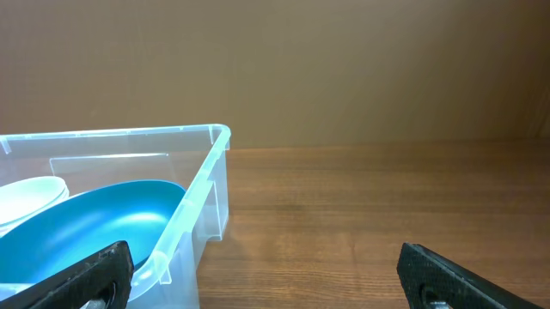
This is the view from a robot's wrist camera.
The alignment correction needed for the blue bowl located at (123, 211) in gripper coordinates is 20 cm to the left and 16 cm down.
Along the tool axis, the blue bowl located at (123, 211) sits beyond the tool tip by 23 cm.
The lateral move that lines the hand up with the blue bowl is 20 cm to the left.
